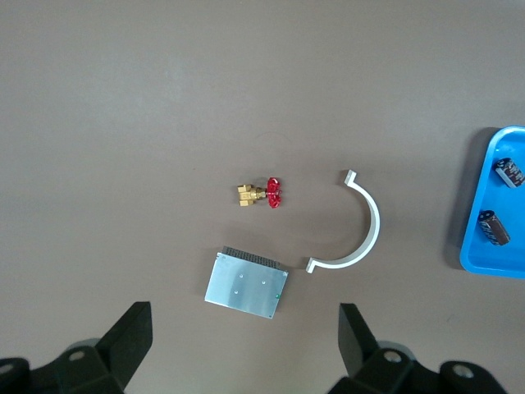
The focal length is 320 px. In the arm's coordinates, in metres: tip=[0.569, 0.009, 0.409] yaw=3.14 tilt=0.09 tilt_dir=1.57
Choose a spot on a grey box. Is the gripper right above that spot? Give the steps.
Grey box: pixel (245, 285)
Spot straight below the gripper: (259, 197)
Offset right in the picture ≈ -0.028 m
Offset up in the picture ≈ -0.157 m
Picture right, in the arm's axes = (cos(yaw), sin(yaw)) = (cos(3.14), sin(3.14)) = (-1.000, 0.002)
Picture up, in the arm's axes = (-sin(yaw), cos(yaw)) = (-0.002, -1.000)
Move = offset right × picture right + offset up × picture up = -0.028 × (-1.000, 0.002) + (-0.157) × (-0.002, -1.000) = (0.028, 0.157) m
Goal = tip + move = (0.569, 0.009) + (0.028, 0.157) = (0.597, 0.166) m
Distance to move = √(0.028² + 0.157²) = 0.159 m
Lined up (within 0.02 m)? 0.159 ≥ 0.02, so no
